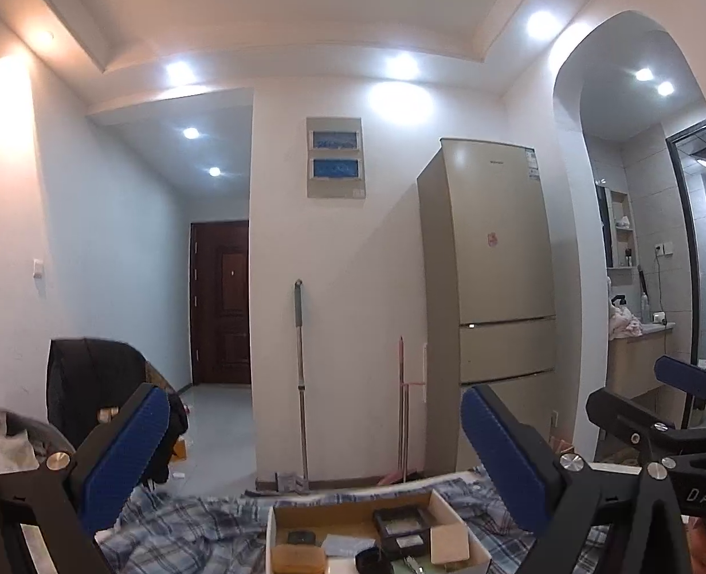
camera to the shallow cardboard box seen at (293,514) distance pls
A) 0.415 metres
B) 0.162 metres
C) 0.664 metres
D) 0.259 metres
A
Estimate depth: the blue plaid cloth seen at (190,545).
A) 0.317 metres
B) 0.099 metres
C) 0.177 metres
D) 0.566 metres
A
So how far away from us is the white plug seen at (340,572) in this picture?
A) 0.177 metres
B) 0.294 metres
B
